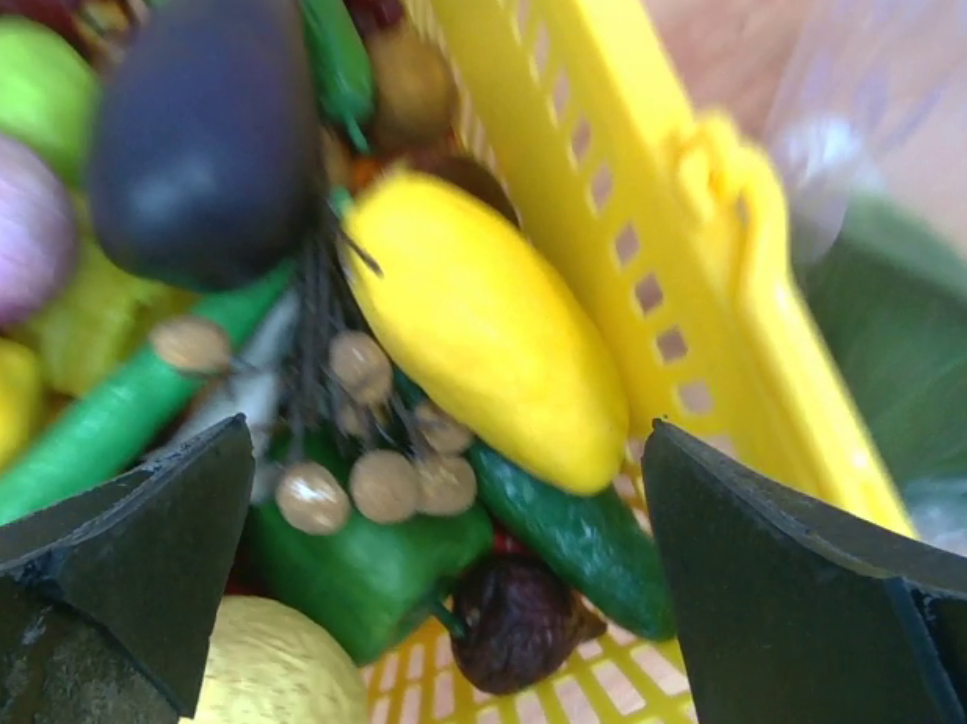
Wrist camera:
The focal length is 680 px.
Which edge of the photo, left or right, is the dark eggplant near (204, 166) nearer to?
a) left
b) right

a)

Suppose the dark eggplant near (204, 166) stays put and the cucumber near (582, 532) gets nudged toward it. Seen from the camera, does the cucumber near (582, 532) slide right or left?
a) right
b) left

b)

Does moving the pear near (0, 77) a short way to the left in the image take it farther from the cucumber near (582, 532)?
a) no
b) yes

b)

If pixel rows were numbered from the bottom of the photo upward, which of the cucumber near (582, 532) or the yellow squash near (485, 331) would sit on a lower-numbered row?
a) the yellow squash
b) the cucumber

b)

